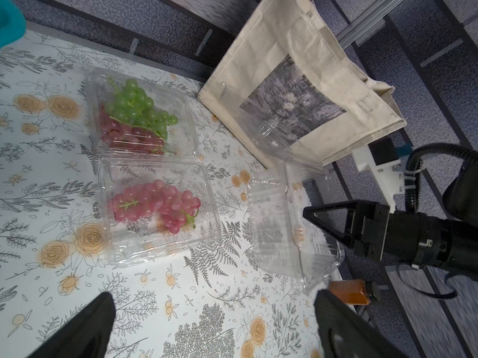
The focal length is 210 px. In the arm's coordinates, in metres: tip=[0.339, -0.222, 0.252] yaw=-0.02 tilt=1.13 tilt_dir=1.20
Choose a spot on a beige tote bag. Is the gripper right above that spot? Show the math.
Beige tote bag: pixel (293, 98)
Where the gripper would land: (101, 309)
Offset right in the image ≈ 0.238 m
Offset up in the image ≈ 0.352 m
Image right, in the arm's axes = (cos(yaw), sin(yaw)) = (cos(-0.02), sin(-0.02)) = (1.000, -0.020)
Image up, in the arm's axes = (-sin(yaw), cos(yaw)) = (0.020, 1.000)
Move = offset right * image right + offset up * image up = 0.238 * (1.000, -0.020) + 0.352 * (0.020, 1.000) = (0.245, 0.347) m
New position = tip + move = (0.339, -0.222) + (0.245, 0.347) = (0.584, 0.125) m
Length of the move = sqrt(0.245^2 + 0.347^2) = 0.425 m
Lined up (within 0.02 m)? 0.425 >= 0.02, so no
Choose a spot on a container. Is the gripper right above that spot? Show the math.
Container: pixel (140, 240)
Where the gripper would land: (101, 309)
Offset right in the image ≈ 0.033 m
Offset up in the image ≈ 0.086 m
Image right, in the arm's axes = (cos(yaw), sin(yaw)) = (cos(-0.02), sin(-0.02)) = (1.000, -0.020)
Image up, in the arm's axes = (-sin(yaw), cos(yaw)) = (0.020, 1.000)
Move = offset right * image right + offset up * image up = 0.033 * (1.000, -0.020) + 0.086 * (0.020, 1.000) = (0.035, 0.085) m
New position = tip + move = (0.339, -0.222) + (0.035, 0.085) = (0.374, -0.137) m
Length of the move = sqrt(0.035^2 + 0.085^2) = 0.092 m
Lined up (within 0.02 m)? 0.092 >= 0.02, so no
